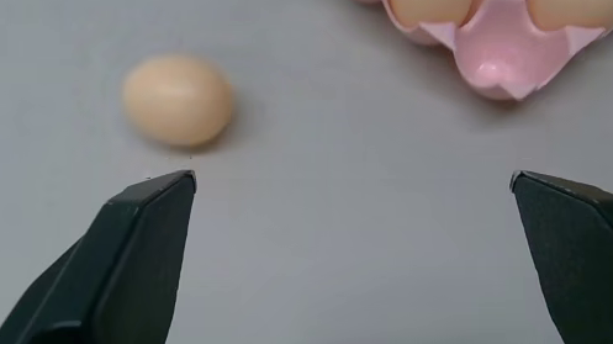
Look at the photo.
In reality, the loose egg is 0.05 meters wide.
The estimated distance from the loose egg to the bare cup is 0.15 meters.
